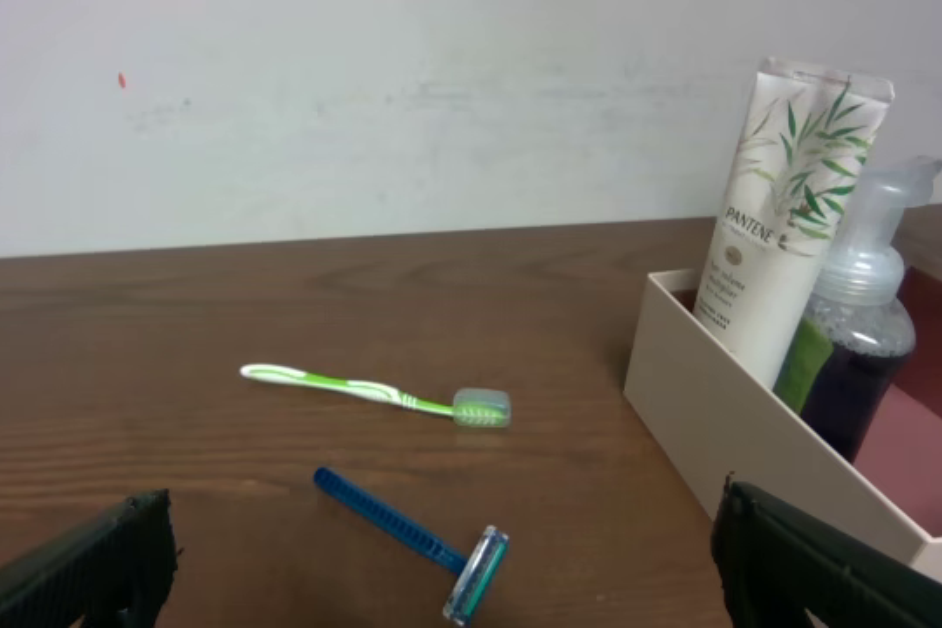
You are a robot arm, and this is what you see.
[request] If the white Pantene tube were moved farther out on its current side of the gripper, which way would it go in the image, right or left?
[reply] right
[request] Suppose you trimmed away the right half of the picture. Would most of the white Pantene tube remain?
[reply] no
